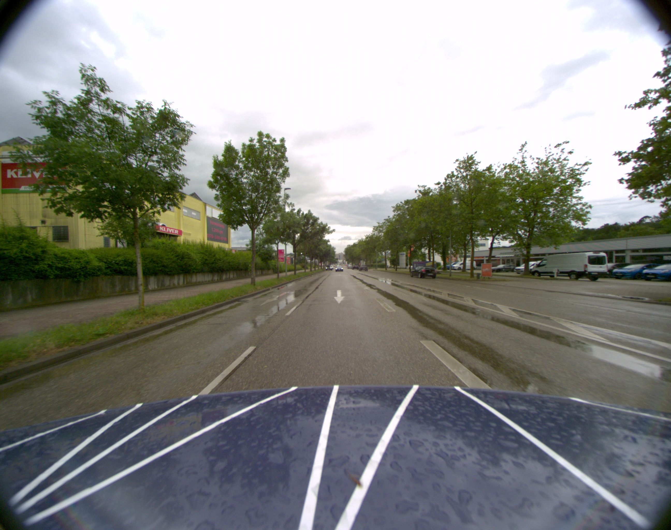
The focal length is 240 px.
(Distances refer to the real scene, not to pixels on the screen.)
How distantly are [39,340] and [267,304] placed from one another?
656 centimetres

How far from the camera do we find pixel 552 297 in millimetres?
11239

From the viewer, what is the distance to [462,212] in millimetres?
21189

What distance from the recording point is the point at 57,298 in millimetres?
9689

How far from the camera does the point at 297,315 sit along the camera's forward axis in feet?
26.4

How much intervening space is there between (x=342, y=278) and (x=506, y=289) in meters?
15.3

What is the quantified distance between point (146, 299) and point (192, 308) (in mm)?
4975

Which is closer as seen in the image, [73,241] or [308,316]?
[308,316]

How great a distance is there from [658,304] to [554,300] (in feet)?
9.89

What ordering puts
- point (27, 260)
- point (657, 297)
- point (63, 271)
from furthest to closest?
1. point (657, 297)
2. point (63, 271)
3. point (27, 260)

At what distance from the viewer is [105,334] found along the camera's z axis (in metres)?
5.49

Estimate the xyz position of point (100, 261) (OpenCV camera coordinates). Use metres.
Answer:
(-11.74, -0.29, 11.68)

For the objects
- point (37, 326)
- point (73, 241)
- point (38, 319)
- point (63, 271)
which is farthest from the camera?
point (73, 241)

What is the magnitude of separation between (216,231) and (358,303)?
129 feet

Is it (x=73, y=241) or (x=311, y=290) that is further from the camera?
(x=73, y=241)

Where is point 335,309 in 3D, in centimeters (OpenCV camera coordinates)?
(-4, 157, 888)

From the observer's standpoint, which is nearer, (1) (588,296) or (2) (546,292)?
(1) (588,296)

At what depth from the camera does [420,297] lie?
11.3m

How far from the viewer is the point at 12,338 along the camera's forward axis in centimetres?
558

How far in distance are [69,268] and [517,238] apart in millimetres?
35314

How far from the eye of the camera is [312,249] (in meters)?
47.9

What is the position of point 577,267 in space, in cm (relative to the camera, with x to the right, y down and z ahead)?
(2155, -2, 2111)

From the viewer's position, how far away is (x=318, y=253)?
64094 millimetres
